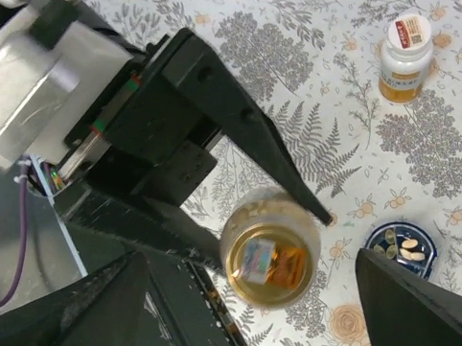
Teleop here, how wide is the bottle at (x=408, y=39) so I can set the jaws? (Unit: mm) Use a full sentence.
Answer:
The bottle at (x=408, y=39) measures 49 millimeters across.
